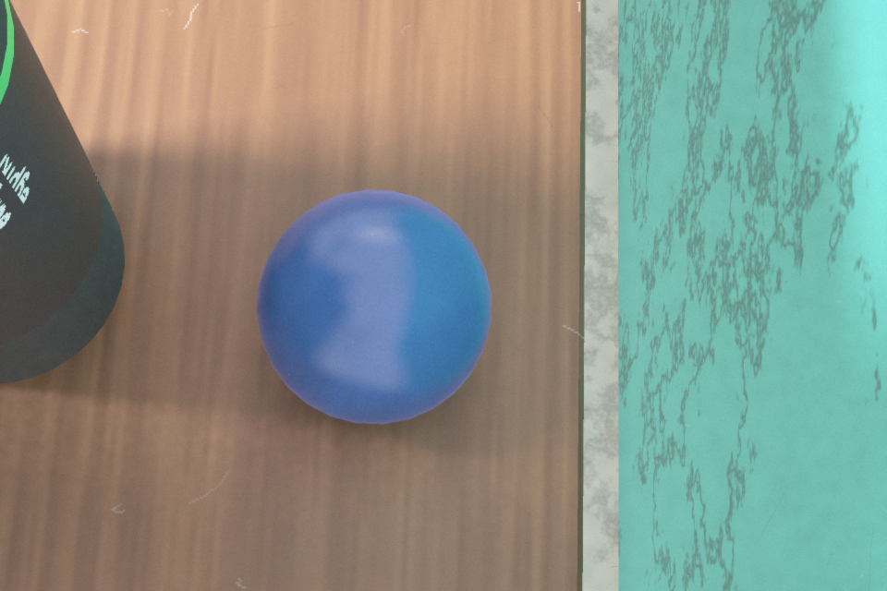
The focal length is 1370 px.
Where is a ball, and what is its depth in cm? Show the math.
Pixel: (373, 307)
Edge pixels: (257, 307), (491, 307)
Apparent size = 491 - 257 = 234 px
Real size: about 6.4 cm
Depth = focal length * real size / apparent size = 1370 * 6.4 / 234 = 37.5 cm
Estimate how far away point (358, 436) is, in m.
0.414
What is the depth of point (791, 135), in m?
0.736
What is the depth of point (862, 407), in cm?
60.9
